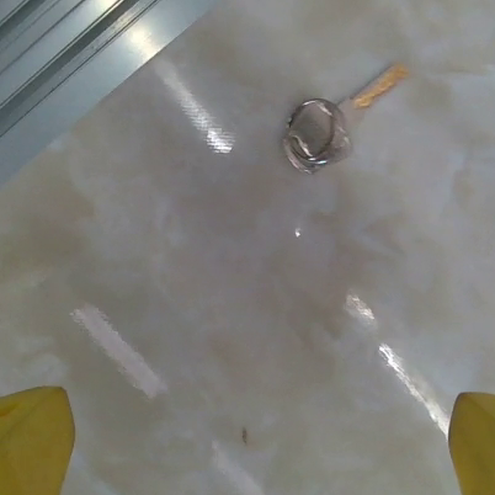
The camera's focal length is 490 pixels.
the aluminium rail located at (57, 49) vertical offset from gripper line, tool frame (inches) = 2 up
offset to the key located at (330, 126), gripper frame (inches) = 1 right, then 1 up, then 4 forward
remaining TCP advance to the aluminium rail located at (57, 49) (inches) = 5
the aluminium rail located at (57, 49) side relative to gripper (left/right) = left
